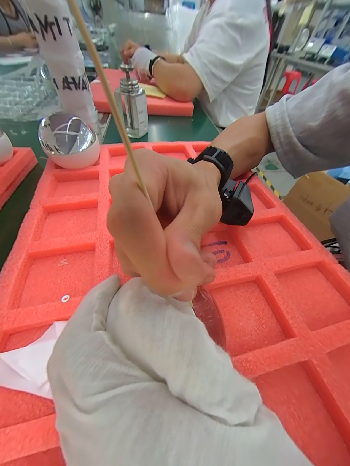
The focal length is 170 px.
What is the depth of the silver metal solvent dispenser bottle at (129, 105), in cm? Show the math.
Endpoints: (121, 64), (141, 137)
Actual span ≈ 17.0 cm
Apparent span = √((141 − 121)² + (137 − 64)²) = 76 px
Depth = focal length × actual span ÷ apparent span = 170 × 17.0 ÷ 76 = 38.0 cm
